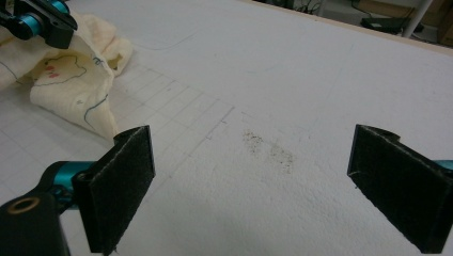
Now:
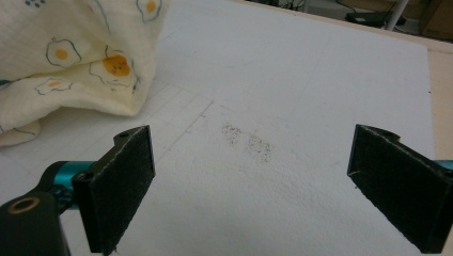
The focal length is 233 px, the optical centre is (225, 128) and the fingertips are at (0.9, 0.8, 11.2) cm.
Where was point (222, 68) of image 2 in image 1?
[243, 73]
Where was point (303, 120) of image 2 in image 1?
[327, 130]
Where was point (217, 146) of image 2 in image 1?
[238, 154]
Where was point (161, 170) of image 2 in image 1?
[182, 176]
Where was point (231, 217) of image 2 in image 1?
[253, 230]
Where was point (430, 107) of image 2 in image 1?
out of view
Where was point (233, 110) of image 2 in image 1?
[254, 117]
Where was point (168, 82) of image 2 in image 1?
[188, 85]
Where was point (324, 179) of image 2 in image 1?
[349, 195]
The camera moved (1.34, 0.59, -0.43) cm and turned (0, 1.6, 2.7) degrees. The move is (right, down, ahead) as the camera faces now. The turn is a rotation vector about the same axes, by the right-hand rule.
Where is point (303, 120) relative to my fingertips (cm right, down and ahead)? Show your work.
Same point in image 1: (327, 130)
Lens distortion: small
Corrected for the turn = (327, 130) rotated by (0, -1.6, -2.7) degrees = (319, 125)
Disparity in x = 319 − 303 = 16 px
Pixels from centre = 319 − 225 = 94 px
Depth = (focal length × move right − pixels from centre × move ahead) / disparity = (233 × 1.34 − 94 × (-0.43)) / 16 = (312.22 − (-40.42)) / 16 = 352.64 / 16 = 22.0 cm
Right of the camera = (x − centre x) × depth / focal length = (303 − 225) × 22.0 / 233 = 7.4 cm
Down from the camera = (y − centre y) × depth / focal length = (120 − 128) × 22.0 / 233 = -0.8 cm
Offset = (right, down, depth) − fingertips = (7.4, -0.8, 22.0) − (0.9, 0.8, 11.2) = (6.5, -1.6, 10.8) cm
Between the fingers? no
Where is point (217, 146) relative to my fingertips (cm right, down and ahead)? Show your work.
Same point in image 1: (238, 154)
Lens distortion: small
Corrected for the turn = (238, 154) rotated by (0, -1.6, -2.7) degrees = (233, 153)
Disparity in x = 233 − 217 = 16 px
Pixels from centre = 233 − 225 = 8 px
Depth = (focal length × move right − pixels from centre × move ahead) / disparity = (233 × 1.34 − 8 × (-0.43)) / 16 = (312.22 − (-3.44)) / 16 = 315.66 / 16 = 19.7 cm
Right of the camera = (x − centre x) × depth / focal length = (217 − 225) × 19.7 / 233 = -0.7 cm
Down from the camera = (y − centre y) × depth / focal length = (146 − 128) × 19.7 / 233 = 1.5 cm
Offset = (right, down, depth) − fingertips = (-0.7, 1.5, 19.7) − (0.9, 0.8, 11.2) = (-1.6, 0.7, 8.5) cm
Between the fingers? no
